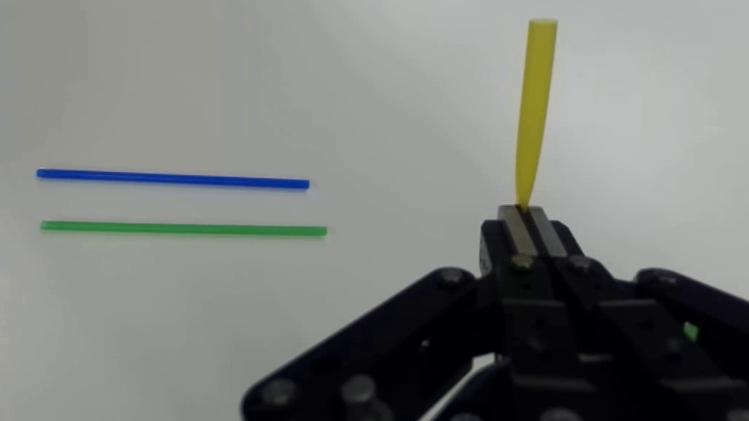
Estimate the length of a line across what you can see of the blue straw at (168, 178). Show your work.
True size ≈ 25.1 cm
Edges: (36, 173), (309, 185)
Size in pixels = √((309 − 36)² + (185 − 173)²) = 273 px
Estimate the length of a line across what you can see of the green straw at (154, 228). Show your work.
True size ≈ 25.0 cm
Edges: (41, 226), (326, 232)
Size in pixels = √((326 − 41)² + (232 − 226)²) = 285 px
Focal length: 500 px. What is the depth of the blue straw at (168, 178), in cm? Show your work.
Distance from the camera = focal length × true size ÷ size in pixels = 500 × 25.1 ÷ 273 = 46.0 cm
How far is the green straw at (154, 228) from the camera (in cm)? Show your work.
Distance from the camera = focal length × true size ÷ size in pixels = 500 × 25.0 ÷ 285 = 43.9 cm
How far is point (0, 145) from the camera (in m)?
0.47
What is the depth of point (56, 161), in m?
0.46
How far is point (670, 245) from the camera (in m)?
0.43
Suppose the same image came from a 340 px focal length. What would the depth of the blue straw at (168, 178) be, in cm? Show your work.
Distance from the camera = focal length × true size ÷ size in pixels = 340 × 25.1 ÷ 273 = 31.3 cm
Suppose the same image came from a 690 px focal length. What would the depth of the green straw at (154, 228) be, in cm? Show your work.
Distance from the camera = focal length × true size ÷ size in pixels = 690 × 25.0 ÷ 285 = 60.5 cm
